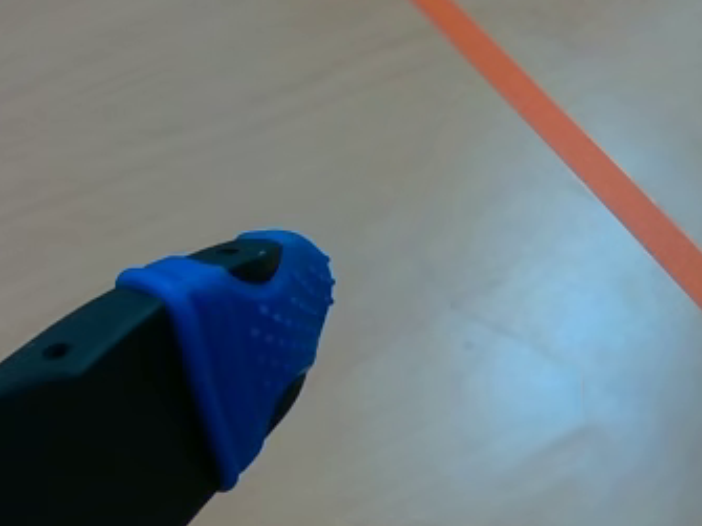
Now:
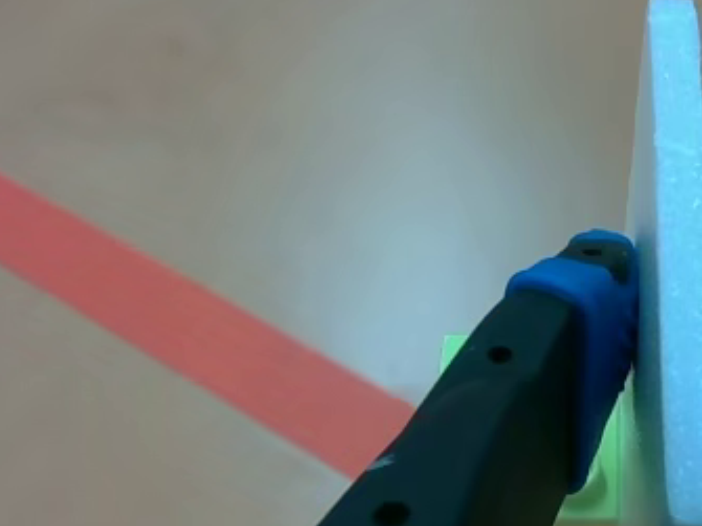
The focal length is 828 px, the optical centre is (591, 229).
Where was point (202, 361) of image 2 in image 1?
[532, 103]
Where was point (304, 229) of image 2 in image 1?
[594, 65]
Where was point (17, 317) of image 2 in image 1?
[455, 57]
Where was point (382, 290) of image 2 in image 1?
[622, 103]
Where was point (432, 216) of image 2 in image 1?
[656, 81]
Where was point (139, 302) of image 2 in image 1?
[510, 70]
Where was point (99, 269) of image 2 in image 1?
[495, 50]
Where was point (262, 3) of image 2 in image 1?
out of view
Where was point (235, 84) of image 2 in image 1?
out of view
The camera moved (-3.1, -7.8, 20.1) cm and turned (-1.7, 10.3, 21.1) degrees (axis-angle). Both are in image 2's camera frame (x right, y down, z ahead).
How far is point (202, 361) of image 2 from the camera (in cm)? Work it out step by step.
In image 1: (532, 103)
Lens distortion: small
Without the rotation = (532, 103) rotated by (1.7, -10.3, -21.1) degrees = (333, 132)
Disparity in y = 132 - 361 = -229 px
Pixels from centre = 132 - 229 = -97 px
Depth = (focal length * move down - pixels from centre * move ahead) / disparity = (828 * (-7.8) - (-97) * 20.1) / (-229) = (-6458.4 - (-1949.7)) / (-229) = -4508.7 / (-229) = 19.7 cm
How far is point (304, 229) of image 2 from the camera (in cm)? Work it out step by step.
In image 1: (594, 65)
Lens distortion: small
Without the rotation = (594, 65) rotated by (1.7, -10.3, -21.1) degrees = (380, 74)
Disparity in y = 74 - 229 = -155 px
Pixels from centre = 74 - 229 = -155 px
Depth = (focal length * move down - pixels from centre * move ahead) / disparity = (828 * (-7.8) - (-155) * 20.1) / (-155) = (-6458.4 - (-3115.5)) / (-155) = -3342.9 / (-155) = 21.6 cm
